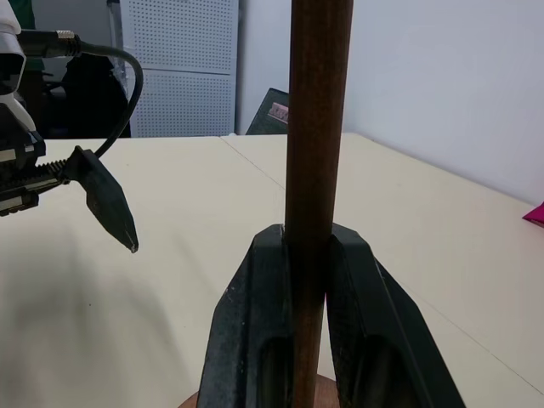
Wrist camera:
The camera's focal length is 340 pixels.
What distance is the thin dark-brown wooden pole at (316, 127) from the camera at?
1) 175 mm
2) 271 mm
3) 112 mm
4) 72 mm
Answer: 4
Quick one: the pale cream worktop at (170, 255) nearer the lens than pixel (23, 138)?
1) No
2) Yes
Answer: 1
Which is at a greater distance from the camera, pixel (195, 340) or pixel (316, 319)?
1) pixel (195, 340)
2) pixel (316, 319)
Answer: 1
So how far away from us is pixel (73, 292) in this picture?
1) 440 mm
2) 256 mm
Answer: 2
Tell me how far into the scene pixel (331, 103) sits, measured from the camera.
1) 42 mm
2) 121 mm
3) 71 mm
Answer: 3
